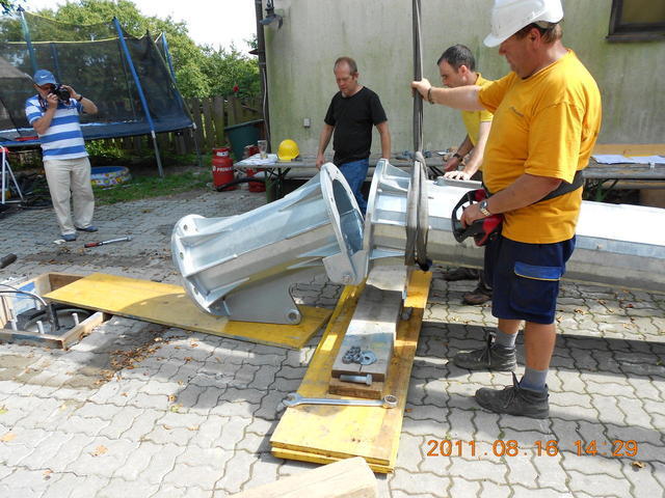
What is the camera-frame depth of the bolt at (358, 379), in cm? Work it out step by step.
Edge pixels: (339, 380), (372, 379)
Actual span parallel to the image plane ≈ 15.7 cm
Span in pixels = √((372 − 339)² + (380 − 379)²) = 33 px
Focal length ≈ 500 px
Distance = focal length × actual span / span in pixels = 500 × 15.7 / 33 = 237.9 cm
